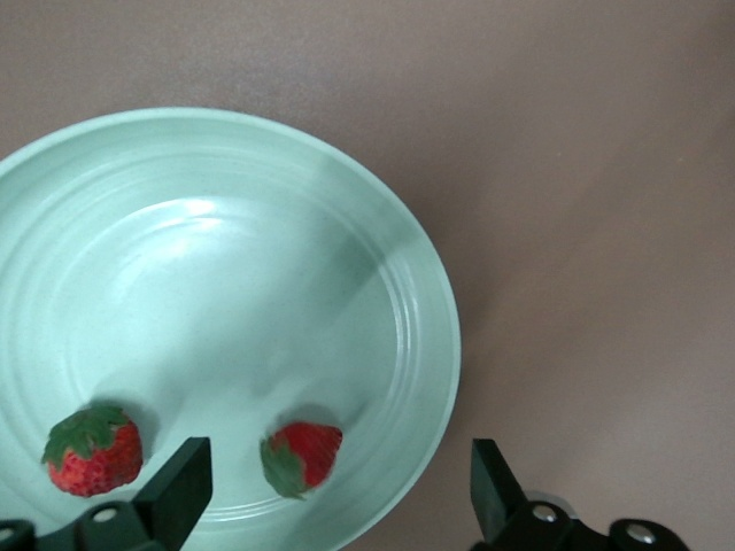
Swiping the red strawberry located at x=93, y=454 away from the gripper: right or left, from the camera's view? left
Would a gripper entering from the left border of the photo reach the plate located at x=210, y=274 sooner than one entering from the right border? yes
